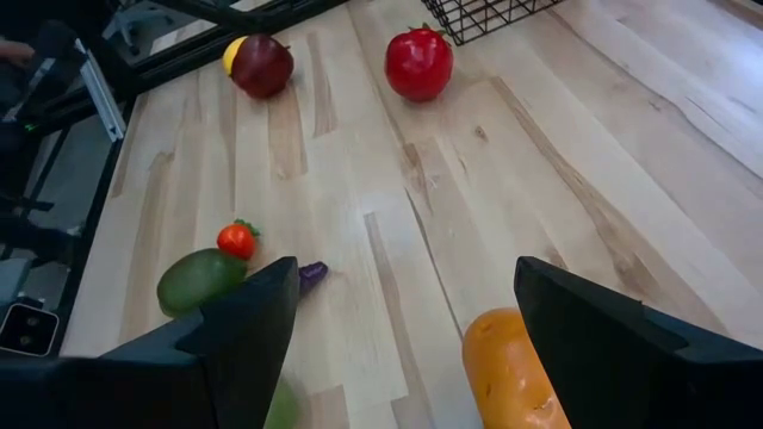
**If the apple slid straight toward the gripper, which way would it move across this image, left or right?**
right

**Compared with the right side of the image, does the left side show less or more of the apple?**
more

